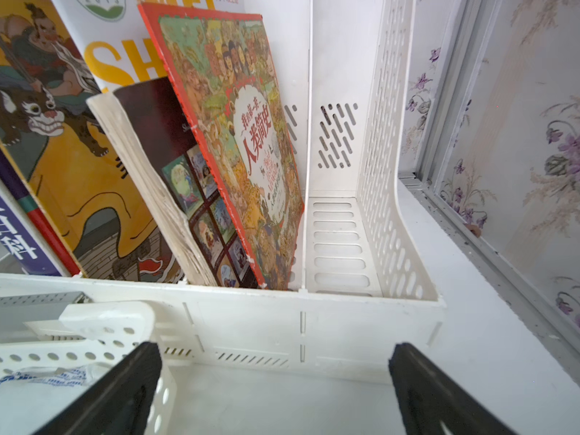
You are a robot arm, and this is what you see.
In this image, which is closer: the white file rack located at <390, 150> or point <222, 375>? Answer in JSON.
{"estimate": "point <222, 375>"}

